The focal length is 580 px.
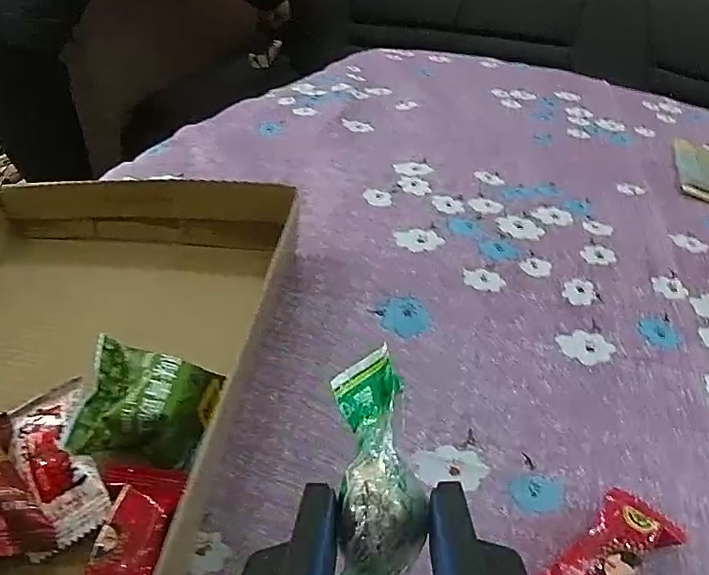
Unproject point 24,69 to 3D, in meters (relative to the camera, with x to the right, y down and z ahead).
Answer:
(-0.621, -0.425, 0.908)

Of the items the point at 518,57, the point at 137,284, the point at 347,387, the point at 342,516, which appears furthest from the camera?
the point at 518,57

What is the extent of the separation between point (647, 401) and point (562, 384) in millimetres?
39

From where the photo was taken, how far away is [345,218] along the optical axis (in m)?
0.341

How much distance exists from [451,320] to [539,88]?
1.319 feet

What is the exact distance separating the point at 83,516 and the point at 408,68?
559mm

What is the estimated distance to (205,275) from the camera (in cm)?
29.5

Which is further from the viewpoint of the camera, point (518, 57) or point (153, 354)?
point (518, 57)

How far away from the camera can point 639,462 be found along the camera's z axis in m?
0.193

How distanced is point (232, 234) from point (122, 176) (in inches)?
6.16

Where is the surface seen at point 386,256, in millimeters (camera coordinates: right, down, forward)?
(17, -17, 308)

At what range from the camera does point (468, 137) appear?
44.4cm

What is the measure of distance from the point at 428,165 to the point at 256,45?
4.565ft

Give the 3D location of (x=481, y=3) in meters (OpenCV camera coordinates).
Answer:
(0.309, -0.731, 1.319)

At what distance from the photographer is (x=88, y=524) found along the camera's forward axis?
16.4cm

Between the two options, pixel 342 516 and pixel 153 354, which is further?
pixel 153 354

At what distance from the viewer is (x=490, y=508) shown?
183mm

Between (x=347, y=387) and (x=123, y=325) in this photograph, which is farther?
(x=123, y=325)

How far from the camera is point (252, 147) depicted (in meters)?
0.429

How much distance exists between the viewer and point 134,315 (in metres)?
0.269

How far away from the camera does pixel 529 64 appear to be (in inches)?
51.91

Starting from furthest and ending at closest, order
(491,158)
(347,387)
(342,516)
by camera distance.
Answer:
(491,158) > (347,387) > (342,516)

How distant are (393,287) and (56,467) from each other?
0.581 feet
